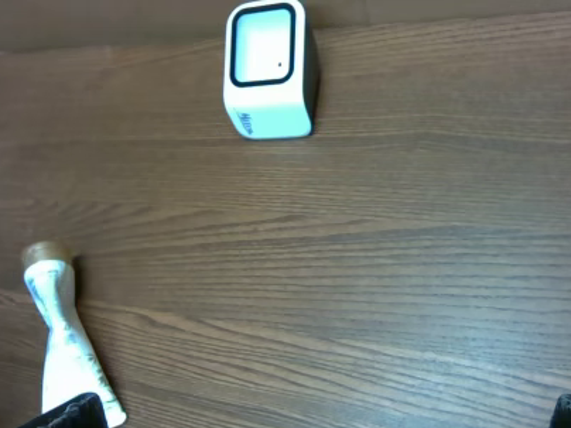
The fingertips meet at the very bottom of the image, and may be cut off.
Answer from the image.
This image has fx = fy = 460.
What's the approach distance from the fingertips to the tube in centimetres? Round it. about 28 centimetres
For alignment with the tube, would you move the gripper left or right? left
